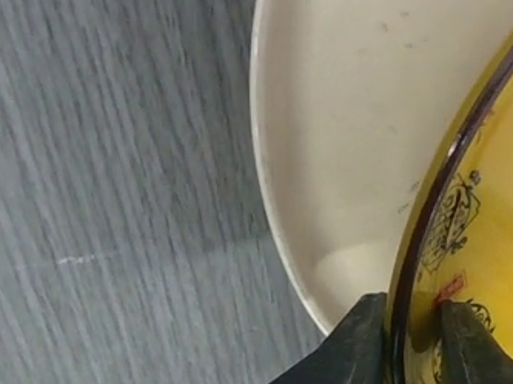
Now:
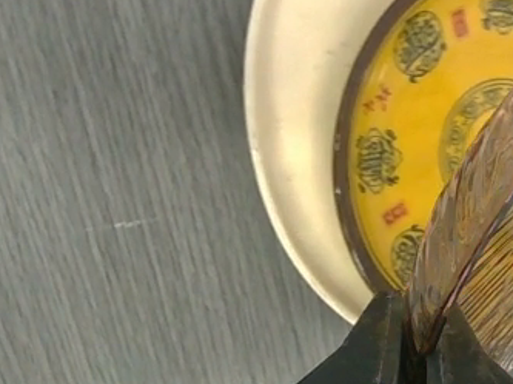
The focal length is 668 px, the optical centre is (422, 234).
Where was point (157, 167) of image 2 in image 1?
[120, 181]
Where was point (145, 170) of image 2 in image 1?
[102, 185]
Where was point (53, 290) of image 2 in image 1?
out of view
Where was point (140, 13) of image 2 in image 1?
out of view
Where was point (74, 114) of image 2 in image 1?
out of view
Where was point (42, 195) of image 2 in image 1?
out of view
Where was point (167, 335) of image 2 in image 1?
out of view
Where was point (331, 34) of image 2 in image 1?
out of view
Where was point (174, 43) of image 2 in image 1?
out of view
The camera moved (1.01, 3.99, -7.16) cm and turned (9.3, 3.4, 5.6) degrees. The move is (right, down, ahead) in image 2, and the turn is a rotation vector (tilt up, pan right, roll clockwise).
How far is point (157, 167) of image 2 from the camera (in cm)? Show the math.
In image 1: (120, 181)
Lens distortion: small
Corrected for the turn = (120, 181) rotated by (-9.3, -3.4, -5.6) degrees = (71, 322)
Disparity in y = 322 − 167 = 155 px
Pixels from centre = 322 − 234 = 88 px
Depth = (focal length × move down − pixels from centre × move ahead) / disparity = (668 × 3.99 − 88 × (-7.16)) / 155 = (2665.32 − (-630.08)) / 155 = 3295.4 / 155 = 21.3 cm
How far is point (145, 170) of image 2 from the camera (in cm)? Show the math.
In image 1: (102, 185)
Lens distortion: small
Corrected for the turn = (102, 185) rotated by (-9.3, -3.4, -5.6) degrees = (52, 328)
Disparity in y = 328 − 170 = 158 px
Pixels from centre = 328 − 234 = 94 px
Depth = (focal length × move down − pixels from centre × move ahead) / disparity = (668 × 3.99 − 94 × (-7.16)) / 158 = (2665.32 − (-673.04)) / 158 = 3338.36 / 158 = 21.1 cm
